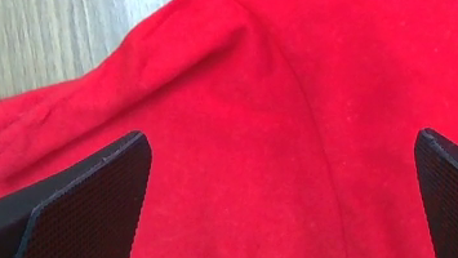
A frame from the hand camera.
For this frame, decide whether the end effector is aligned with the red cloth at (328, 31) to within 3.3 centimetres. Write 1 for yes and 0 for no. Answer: 0
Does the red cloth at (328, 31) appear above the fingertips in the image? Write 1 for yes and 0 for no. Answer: 1
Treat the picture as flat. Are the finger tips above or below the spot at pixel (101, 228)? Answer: above
